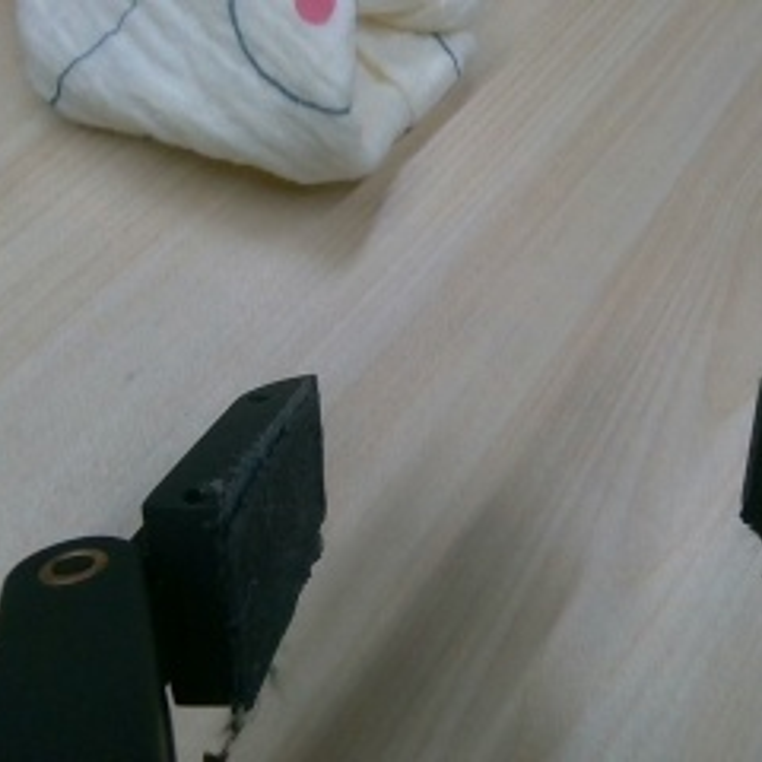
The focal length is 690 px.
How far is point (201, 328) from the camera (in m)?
0.139
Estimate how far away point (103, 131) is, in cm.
15.1
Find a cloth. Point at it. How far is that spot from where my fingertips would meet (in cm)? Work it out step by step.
Where the fingertips would meet: pixel (535, 427), depth ~ 11.4 cm
Cloth: pixel (249, 74), depth ~ 12.8 cm
Ahead = object depth - fingertip depth = 12.8 - 11.4 = 1.4 cm
Right of the fingertips ~ -5.2 cm
Down from the fingertips ~ -6.5 cm
Total distance = sqrt(ahead**2 + right**2 + down**2) = sqrt(1.4**2 + (-5.2)**2 + (-6.5)**2) = 8.4 cm
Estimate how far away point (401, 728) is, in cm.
12.0
